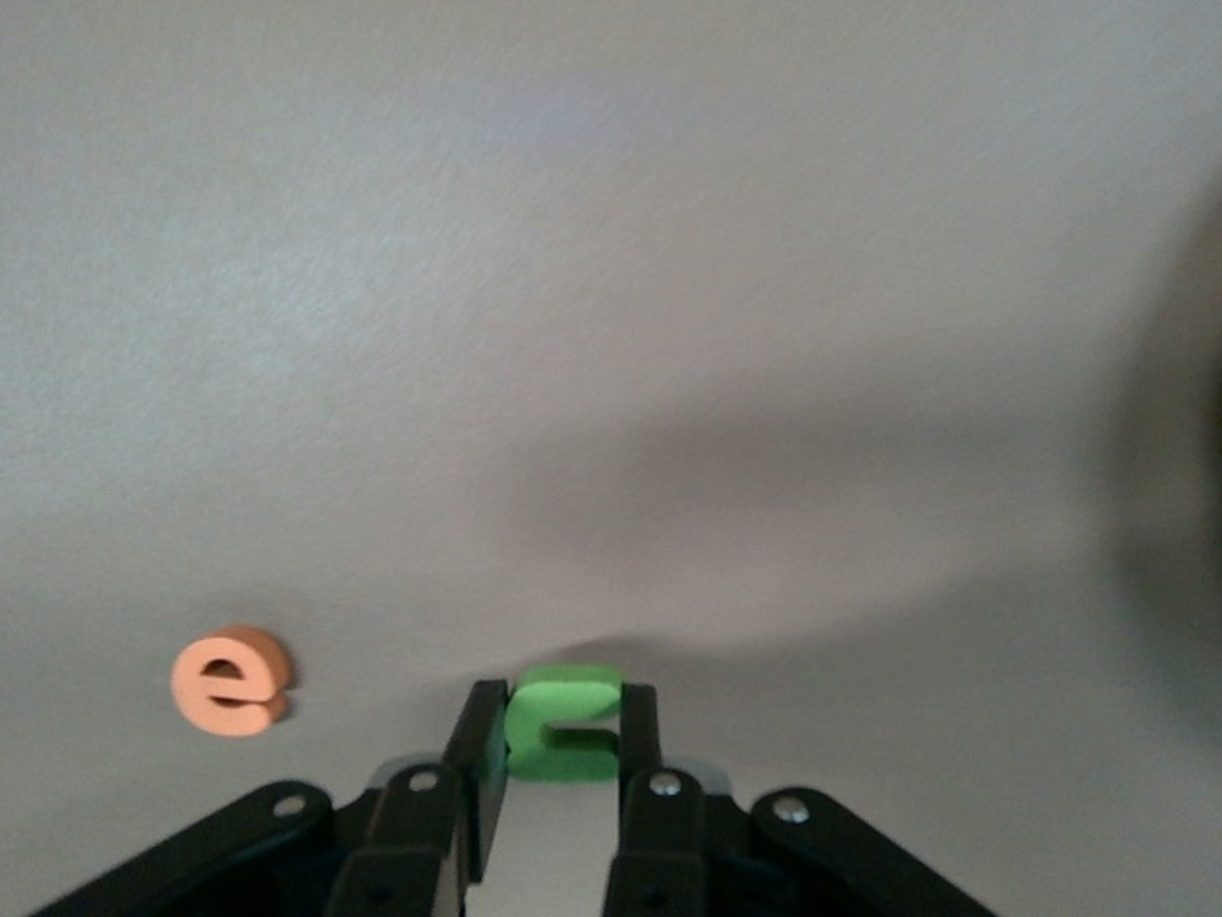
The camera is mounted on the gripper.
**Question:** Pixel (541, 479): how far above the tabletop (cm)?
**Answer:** About 0.0 centimetres

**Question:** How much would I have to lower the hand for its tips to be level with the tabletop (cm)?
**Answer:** About 1.8 centimetres

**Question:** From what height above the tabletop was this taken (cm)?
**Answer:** About 17.1 centimetres

